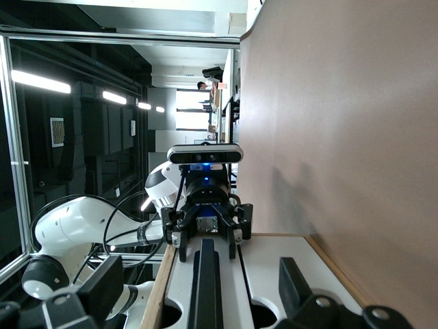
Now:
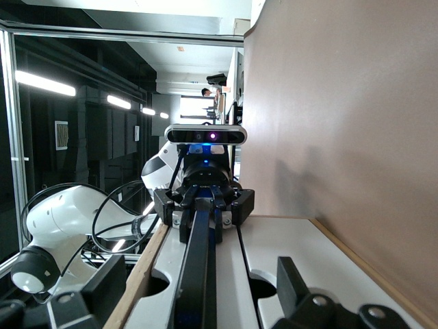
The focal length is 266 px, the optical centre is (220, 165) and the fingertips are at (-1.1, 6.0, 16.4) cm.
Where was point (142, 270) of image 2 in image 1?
[156, 300]
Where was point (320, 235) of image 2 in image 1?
[314, 254]
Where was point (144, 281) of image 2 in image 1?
[159, 312]
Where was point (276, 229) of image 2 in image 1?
[273, 249]
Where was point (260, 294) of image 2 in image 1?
[260, 322]
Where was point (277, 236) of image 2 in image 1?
[275, 255]
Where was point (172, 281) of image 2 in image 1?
[183, 311]
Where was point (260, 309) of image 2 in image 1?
out of view
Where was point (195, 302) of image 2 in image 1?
out of view
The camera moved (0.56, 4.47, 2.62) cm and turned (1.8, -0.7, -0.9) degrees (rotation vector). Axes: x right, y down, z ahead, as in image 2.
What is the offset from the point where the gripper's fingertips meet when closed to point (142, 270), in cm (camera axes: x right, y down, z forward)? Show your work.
Same point in image 1: (156, 300)
Lens distortion: small
Without the rotation = (156, 300) rotated by (-1.8, 0.7, 0.9) degrees = (156, 309)
Disparity in y = 309 − 270 = 39 px
Pixels from centre = 309 − 165 = 144 px
Depth = (focal length × move down − pixels from centre × move ahead) / disparity = (266 × 4.47 − 144 × 2.62) / 39 = (1189.02 − 377.28) / 39 = 811.74 / 39 = 20.8 cm
Right of the camera = (x − centre x) × depth / focal length = (142 − 220) × 20.8 / 266 = -6.1 cm
Down from the camera = (y − centre y) × depth / focal length = (270 − 165) × 20.8 / 266 = 8.2 cm
Offset = (right, down, depth) − fingertips = (-6.1, 8.2, 20.8) − (-1.1, 6.0, 16.4) = (-5.0, 2.2, 4.4) cm
Between the fingers? no
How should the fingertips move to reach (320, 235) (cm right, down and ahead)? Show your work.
Same point in image 1: (314, 254)
Lens distortion: small
Without the rotation = (314, 254) rotated by (-1.8, 0.7, 0.9) degrees = (317, 265)
Disparity in y = 265 − 235 = 30 px
Pixels from centre = 265 − 165 = 100 px
Depth = (focal length × move down − pixels from centre × move ahead) / disparity = (266 × 4.47 − 100 × 2.62) / 30 = (1189.02 − 262) / 30 = 927.02 / 30 = 30.9 cm
Right of the camera = (x − centre x) × depth / focal length = (320 − 220) × 30.9 / 266 = 11.6 cm
Down from the camera = (y − centre y) × depth / focal length = (235 − 165) × 30.9 / 266 = 8.1 cm
Offset = (right, down, depth) − fingertips = (11.6, 8.1, 30.9) − (-1.1, 6.0, 16.4) = (12.7, 2.1, 14.5) cm
Between the fingers? no
